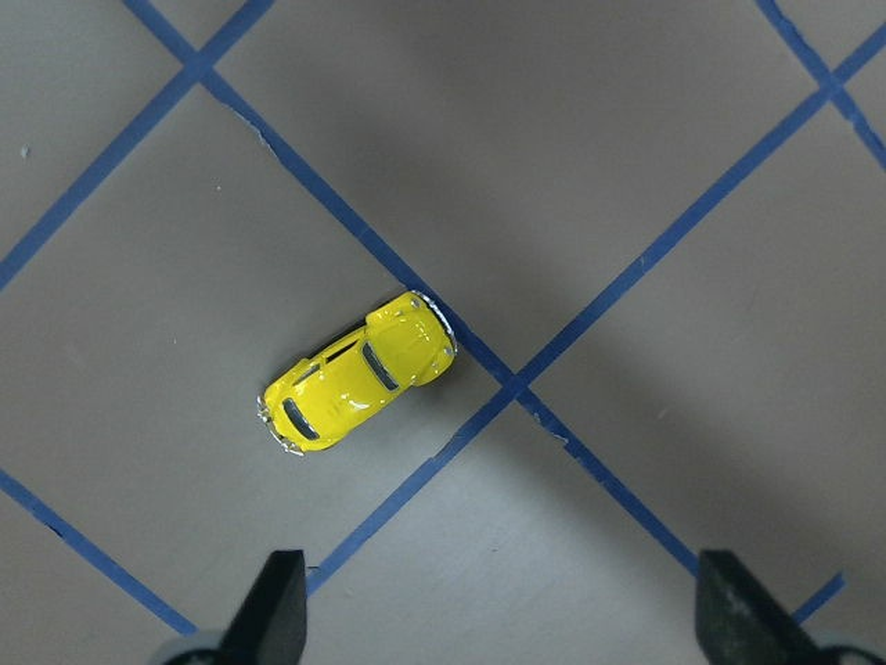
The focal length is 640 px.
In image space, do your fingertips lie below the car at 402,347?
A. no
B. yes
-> B
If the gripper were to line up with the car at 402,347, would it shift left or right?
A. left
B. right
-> A
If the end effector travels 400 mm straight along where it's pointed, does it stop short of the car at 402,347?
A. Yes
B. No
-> B
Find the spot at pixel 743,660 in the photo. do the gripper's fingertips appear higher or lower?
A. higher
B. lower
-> A
